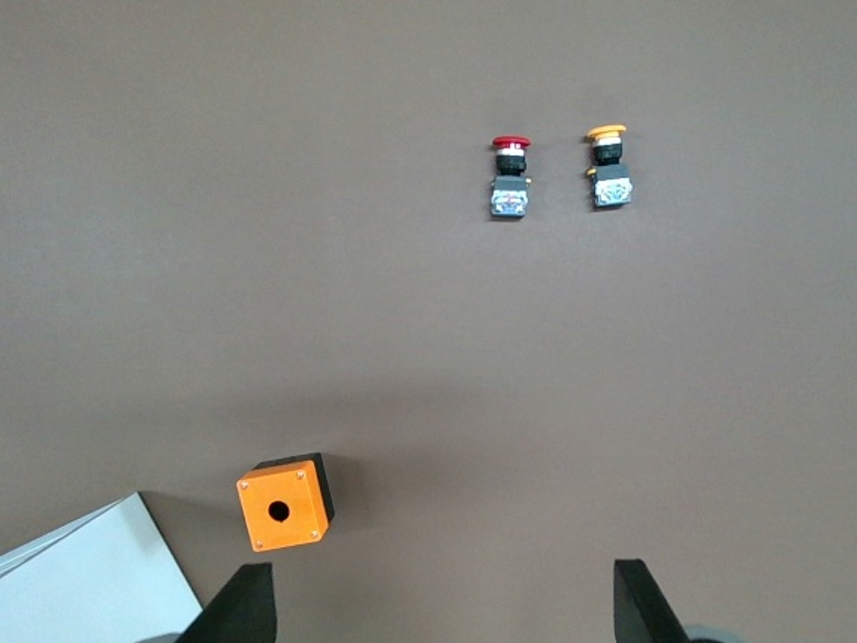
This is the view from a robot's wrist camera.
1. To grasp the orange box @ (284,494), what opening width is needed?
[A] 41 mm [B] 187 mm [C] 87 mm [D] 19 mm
C
